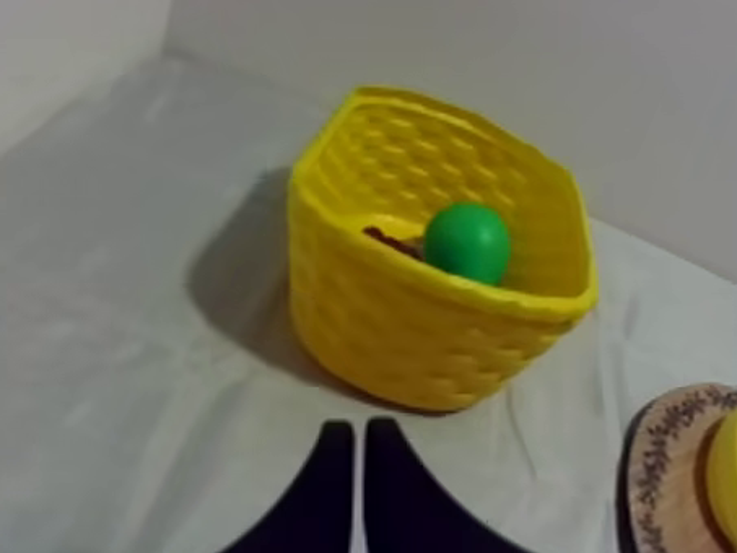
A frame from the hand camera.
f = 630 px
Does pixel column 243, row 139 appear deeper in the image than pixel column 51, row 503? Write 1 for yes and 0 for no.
1

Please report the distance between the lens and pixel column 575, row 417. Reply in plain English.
It's 42.1 cm away.

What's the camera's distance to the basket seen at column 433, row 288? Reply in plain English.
The basket seen at column 433, row 288 sits about 31.2 cm away.

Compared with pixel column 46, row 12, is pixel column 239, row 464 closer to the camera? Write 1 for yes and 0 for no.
1

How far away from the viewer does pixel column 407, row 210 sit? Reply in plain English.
I'd say 54.8 cm.

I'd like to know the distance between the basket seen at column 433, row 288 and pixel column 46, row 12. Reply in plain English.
~42.1 cm

